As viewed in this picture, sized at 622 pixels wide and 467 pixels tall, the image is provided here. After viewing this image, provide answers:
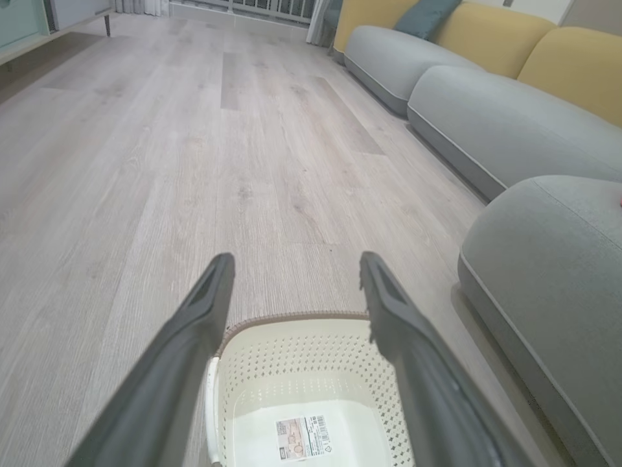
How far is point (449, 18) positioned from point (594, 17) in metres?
0.944

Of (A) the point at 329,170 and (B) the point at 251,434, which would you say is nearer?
(B) the point at 251,434

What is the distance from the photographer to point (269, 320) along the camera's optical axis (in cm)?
46.8

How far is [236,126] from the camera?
1355 mm

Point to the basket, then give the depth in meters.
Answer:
[308,363], 0.540 meters

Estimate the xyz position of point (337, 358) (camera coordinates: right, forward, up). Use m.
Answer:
(0.045, 0.547, -0.213)

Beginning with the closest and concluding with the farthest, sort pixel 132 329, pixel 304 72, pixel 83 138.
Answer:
pixel 132 329 → pixel 83 138 → pixel 304 72

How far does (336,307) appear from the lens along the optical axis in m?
0.706

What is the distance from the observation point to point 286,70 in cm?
235.7

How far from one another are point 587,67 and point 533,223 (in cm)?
146.4

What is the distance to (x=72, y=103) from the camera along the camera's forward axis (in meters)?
1.202

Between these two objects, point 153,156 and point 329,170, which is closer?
point 153,156

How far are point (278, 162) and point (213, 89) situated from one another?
32.66 inches

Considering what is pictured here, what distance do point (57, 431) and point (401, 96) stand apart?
2033mm

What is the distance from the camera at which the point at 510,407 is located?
1.980 ft

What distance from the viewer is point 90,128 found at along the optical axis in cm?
107.4

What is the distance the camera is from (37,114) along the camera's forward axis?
1.076m

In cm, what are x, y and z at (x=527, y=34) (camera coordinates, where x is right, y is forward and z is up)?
(124.8, 174.3, 114.5)
